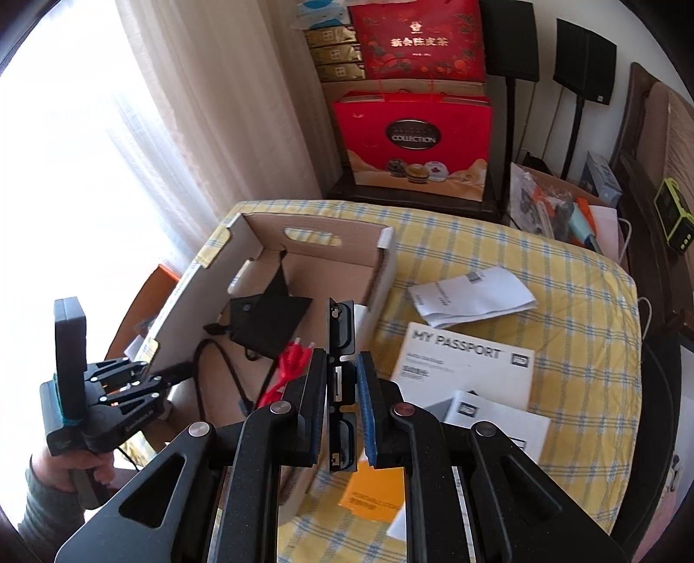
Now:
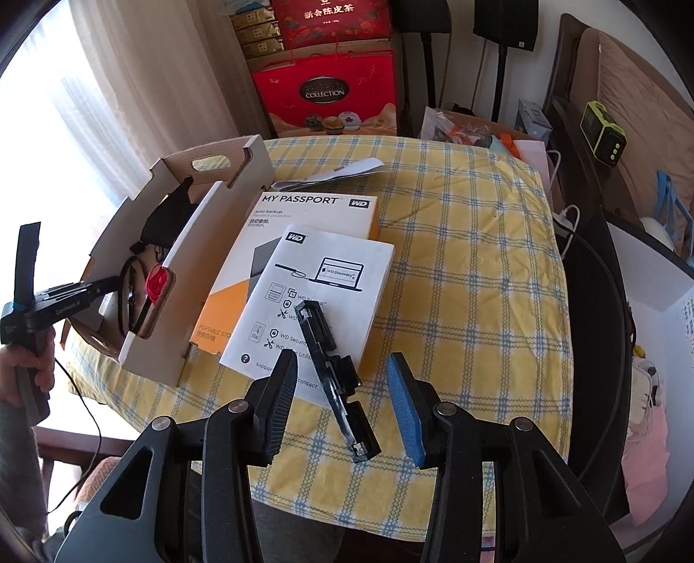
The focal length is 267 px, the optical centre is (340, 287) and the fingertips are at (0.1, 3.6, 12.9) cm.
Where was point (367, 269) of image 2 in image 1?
[530, 444]
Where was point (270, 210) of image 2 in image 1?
[426, 356]
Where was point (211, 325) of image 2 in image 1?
[369, 494]
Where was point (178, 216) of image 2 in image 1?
[279, 317]
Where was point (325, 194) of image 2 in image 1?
[486, 341]
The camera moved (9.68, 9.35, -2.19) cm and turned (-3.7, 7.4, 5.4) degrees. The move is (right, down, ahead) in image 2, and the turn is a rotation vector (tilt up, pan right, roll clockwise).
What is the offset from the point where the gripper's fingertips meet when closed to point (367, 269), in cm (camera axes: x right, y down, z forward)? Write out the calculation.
Same point in image 1: (530, 444)
Lens distortion: too large to triangulate
Depth ≈ 15.9 cm
Right of the camera = (x − centre x) × depth / focal length = (367 − 340) × 15.9 / 267 = 1.6 cm
Down from the camera = (y − centre y) × depth / focal length = (269 − 287) × 15.9 / 267 = -1.1 cm
Offset = (right, down, depth) − fingertips = (1.6, -1.1, 15.9) − (0.1, 3.6, 12.9) = (1.5, -4.7, 3.0) cm
Between the fingers? no
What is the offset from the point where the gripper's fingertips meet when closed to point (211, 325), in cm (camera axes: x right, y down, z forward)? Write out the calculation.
Same point in image 1: (369, 494)
Lens distortion: too large to triangulate
Depth ≈ 15.9 cm
Right of the camera ≈ -8.4 cm
Down from the camera ≈ 2.5 cm
Offset = (right, down, depth) − fingertips = (-8.4, 2.5, 15.9) − (0.1, 3.6, 12.9) = (-8.5, -1.1, 3.0) cm
Between the fingers? no
